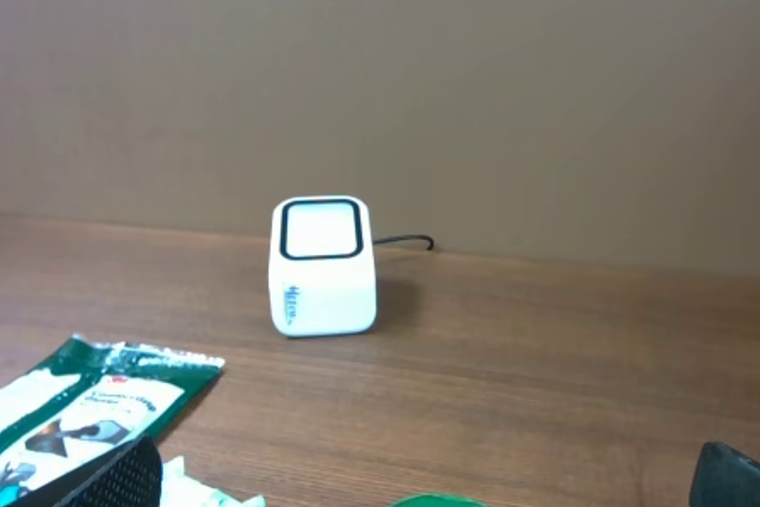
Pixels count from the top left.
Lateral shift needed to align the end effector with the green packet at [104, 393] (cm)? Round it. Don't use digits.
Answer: Left twenty-three centimetres
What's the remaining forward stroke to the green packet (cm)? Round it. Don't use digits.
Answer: Twenty-four centimetres
